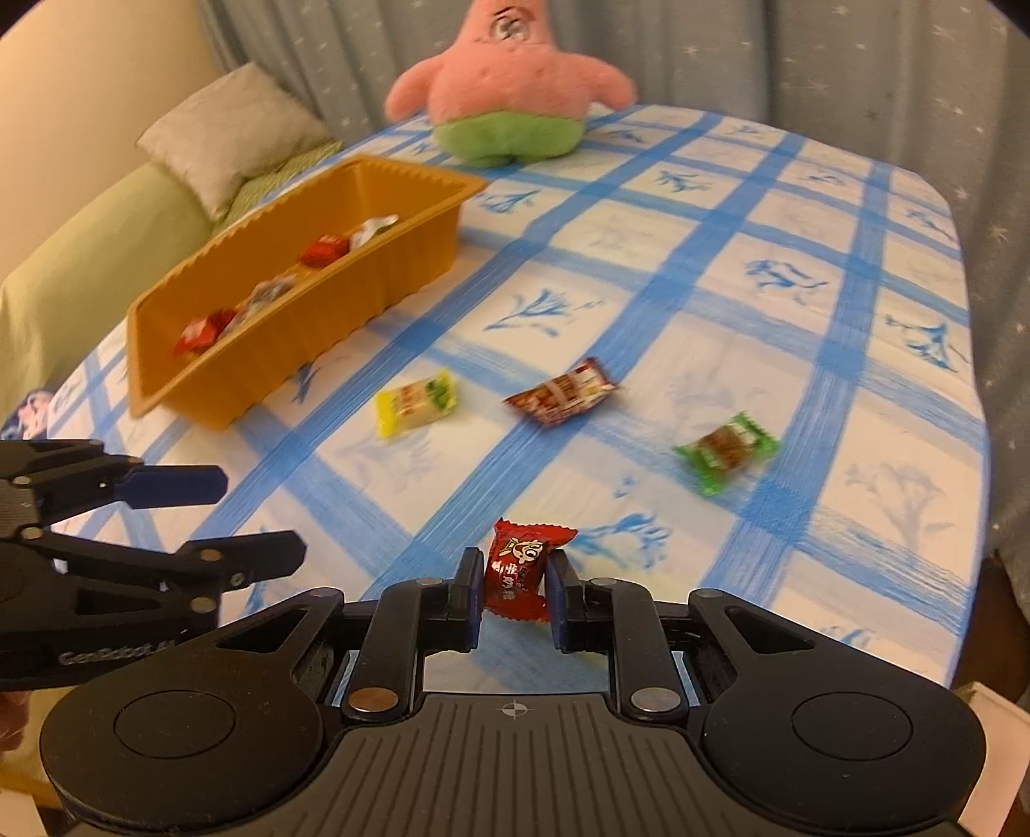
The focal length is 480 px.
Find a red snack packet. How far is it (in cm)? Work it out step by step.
Pixel: (523, 568)
Edge pixels: (516, 620), (536, 524)
Apparent size = √((536 - 516)² + (620 - 524)²) = 98 px
Physical size ≈ 3.0 cm
Distance from the camera = focal length · physical size / apparent size = 480 · 3.0 / 98 = 14.7 cm
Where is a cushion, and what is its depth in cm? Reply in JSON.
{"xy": [232, 139], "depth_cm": 90.2}
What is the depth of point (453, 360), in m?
0.28
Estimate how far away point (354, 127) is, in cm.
102.9
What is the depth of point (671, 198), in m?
0.35
